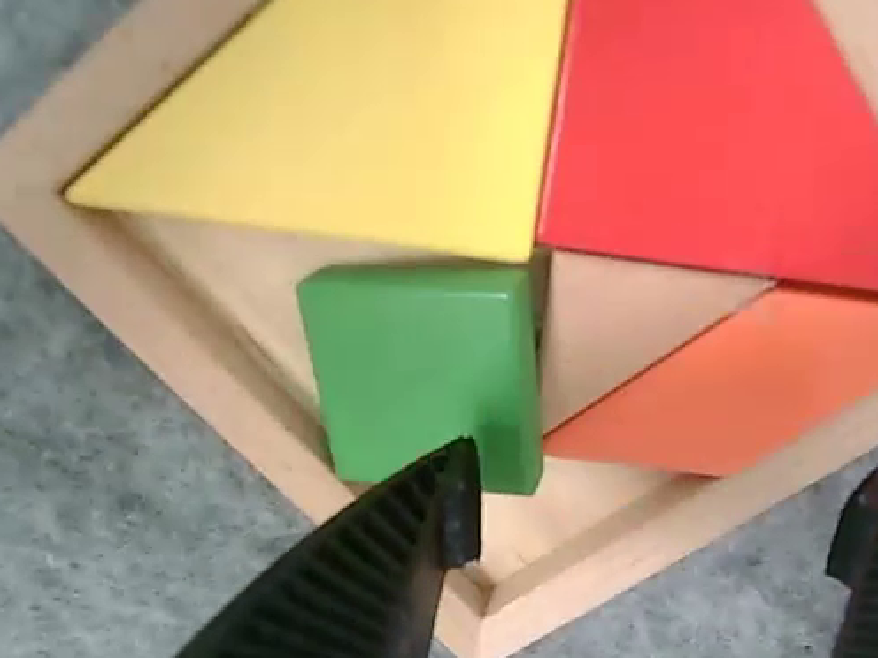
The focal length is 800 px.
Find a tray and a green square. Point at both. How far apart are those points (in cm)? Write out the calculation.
Tray: at (760, 474), depth ≈ 14.1 cm
Green square: at (427, 367), depth ≈ 12.8 cm
Difference in the image plane ≈ 6.0 cm
Depth difference = 14.1 − 12.8 = 1.3 cm
Total distance = √(difference in the image plane² + depth difference²) = √(6.0² + 1.3²) = 6.1 cm
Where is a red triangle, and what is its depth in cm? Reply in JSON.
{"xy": [724, 92], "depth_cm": 11.7}
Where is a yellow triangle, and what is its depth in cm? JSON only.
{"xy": [372, 92], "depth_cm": 11.7}
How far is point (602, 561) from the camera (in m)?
0.149
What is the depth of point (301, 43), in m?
0.114
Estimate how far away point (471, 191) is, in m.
0.121
